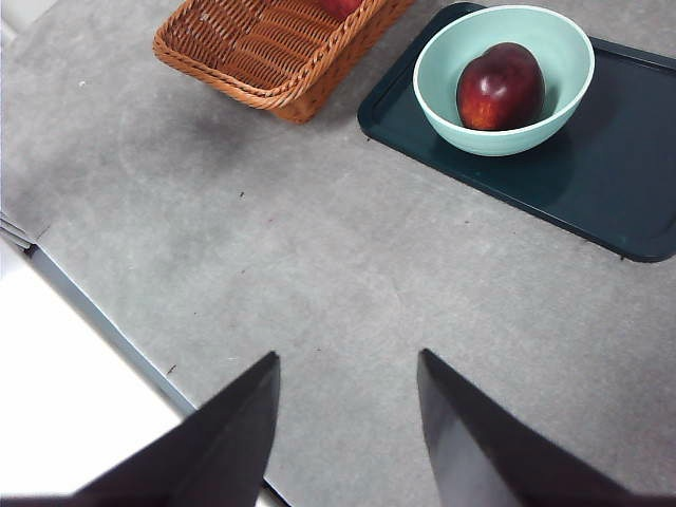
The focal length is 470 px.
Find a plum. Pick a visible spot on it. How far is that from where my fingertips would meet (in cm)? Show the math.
Where the fingertips would meet: at (350, 366), depth ≈ 12.3 cm
Plum: at (500, 86), depth ≈ 32.9 cm
Ahead = object depth − fingertip depth = 32.9 − 12.3 = 20.6 cm
Right of the fingertips ≈ 10.5 cm
Down from the fingertips ≈ -14.4 cm
Total distance = √(ahead² + right² + down²) = √(20.6² + 10.5² + (-14.4)²) = 27.2 cm
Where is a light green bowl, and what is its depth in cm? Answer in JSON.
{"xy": [559, 53], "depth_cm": 35.0}
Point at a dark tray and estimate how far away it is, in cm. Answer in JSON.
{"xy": [624, 158], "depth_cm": 34.0}
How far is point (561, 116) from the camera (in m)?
0.31
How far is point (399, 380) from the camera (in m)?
0.32
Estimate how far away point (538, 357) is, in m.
0.30
